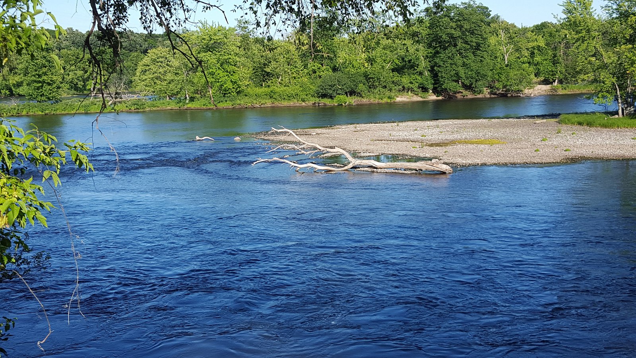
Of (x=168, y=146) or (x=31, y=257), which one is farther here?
(x=168, y=146)

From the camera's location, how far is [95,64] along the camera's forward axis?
301 inches

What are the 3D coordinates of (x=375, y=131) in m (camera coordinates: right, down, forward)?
(5.38, -4.45, 50.97)

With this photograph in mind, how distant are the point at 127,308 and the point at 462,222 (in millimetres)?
11990

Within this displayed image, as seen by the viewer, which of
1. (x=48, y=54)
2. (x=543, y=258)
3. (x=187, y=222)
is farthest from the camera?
(x=187, y=222)

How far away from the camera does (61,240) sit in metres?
19.1

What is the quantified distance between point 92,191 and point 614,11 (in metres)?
42.1

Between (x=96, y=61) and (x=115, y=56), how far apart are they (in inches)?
10.3

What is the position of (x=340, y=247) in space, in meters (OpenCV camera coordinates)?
(0.72, 2.17, 17.36)

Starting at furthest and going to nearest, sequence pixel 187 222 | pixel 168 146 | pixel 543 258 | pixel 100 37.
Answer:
pixel 168 146
pixel 187 222
pixel 543 258
pixel 100 37

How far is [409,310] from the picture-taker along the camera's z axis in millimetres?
12625

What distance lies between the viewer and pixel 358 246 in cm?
1752

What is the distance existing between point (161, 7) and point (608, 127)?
136 ft

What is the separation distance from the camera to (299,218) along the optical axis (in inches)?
835

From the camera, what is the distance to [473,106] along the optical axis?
79.9 m

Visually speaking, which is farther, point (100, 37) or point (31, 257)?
point (31, 257)

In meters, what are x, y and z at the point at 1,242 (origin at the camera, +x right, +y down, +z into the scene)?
(-3.77, 0.76, 6.54)

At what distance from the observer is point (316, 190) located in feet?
87.0

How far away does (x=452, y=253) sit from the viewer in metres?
16.4

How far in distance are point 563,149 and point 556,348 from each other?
26.9 meters

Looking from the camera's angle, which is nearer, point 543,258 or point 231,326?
point 231,326

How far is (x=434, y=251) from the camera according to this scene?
16578 mm

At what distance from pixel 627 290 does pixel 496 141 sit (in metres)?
27.6
